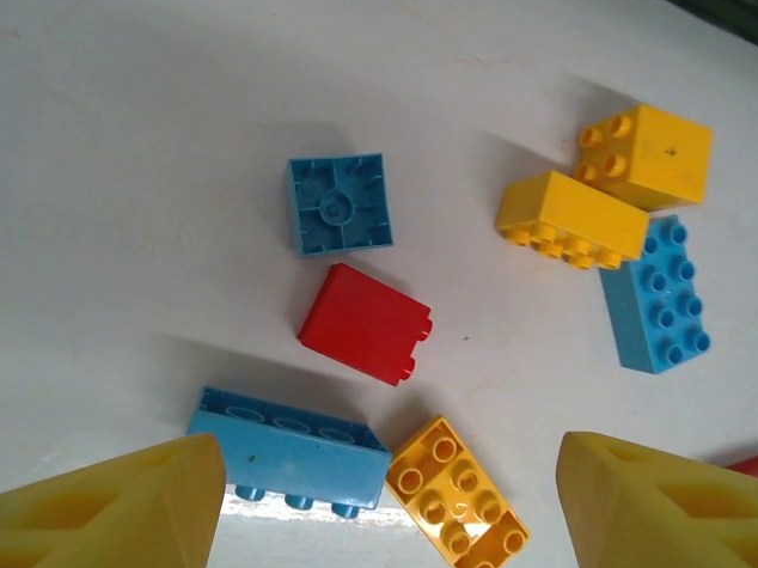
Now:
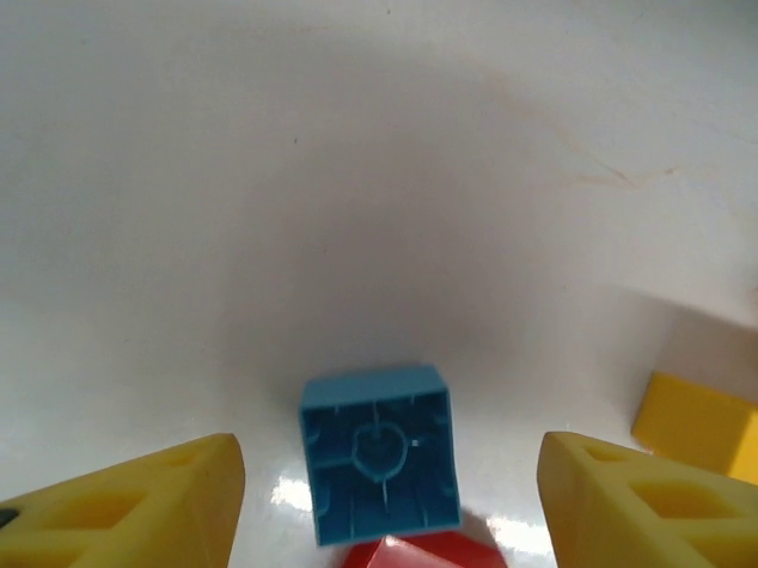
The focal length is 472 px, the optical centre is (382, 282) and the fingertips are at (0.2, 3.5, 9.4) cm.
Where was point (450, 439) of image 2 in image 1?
[383, 189]
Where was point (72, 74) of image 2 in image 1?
out of view
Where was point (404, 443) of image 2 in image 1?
[352, 205]
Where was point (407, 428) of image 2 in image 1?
[353, 198]
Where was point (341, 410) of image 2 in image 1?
[315, 165]
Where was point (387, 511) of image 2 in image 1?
[343, 241]
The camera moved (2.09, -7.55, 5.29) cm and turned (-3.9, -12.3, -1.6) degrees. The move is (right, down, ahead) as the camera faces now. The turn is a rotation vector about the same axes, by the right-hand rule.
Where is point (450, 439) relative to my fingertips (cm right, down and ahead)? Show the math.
Match in image 1: (383, 189)
Lens distortion: small
Without the rotation = (383, 189) rotated by (3.9, 12.3, 1.6) degrees = (490, 154)
Shift in y = 154 - 439 = -285 px
Pixels from centre = 154 - 282 = -128 px
Depth = (focal length * move down - pixels from centre * move ahead) / shift = (472 * (-7.55) - (-128) * 5.29) / (-285) = (-3563.6 - (-677.12)) / (-285) = -2886.48 / (-285) = 10.1 cm
Right of the camera = (x - centre x) * depth / focal length = (450 - 382) * 10.1 / 472 = 1.5 cm
Down from the camera = (y - centre y) * depth / focal length = (439 - 282) * 10.1 / 472 = 3.4 cm
From the fingertips = (right, down, depth) - fingertips = (1.5, 3.4, 10.1) - (0.2, 3.5, 9.4) = (1.3, -0.1, 0.7) cm
Would the fingertips close on that exact spot? maybe
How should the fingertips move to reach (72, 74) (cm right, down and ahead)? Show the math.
Match in image 1: out of view, so can't triangulate
Depth by eye ≈ 11.0 cm
Right of the camera = (x - centre x) * depth / focal length = (72 - 382) * 11.0 / 472 = -7.2 cm
Down from the camera = (y - centre y) * depth / focal length = (74 - 282) * 11.0 / 472 = -4.8 cm
From the fingertips = (right, down, depth) - fingertips = (-7.2, -4.8, 11.0) - (0.2, 3.5, 9.4) = (-7.4, -8.3, 1.6) cm
Would the fingertips close on that exact spot? no
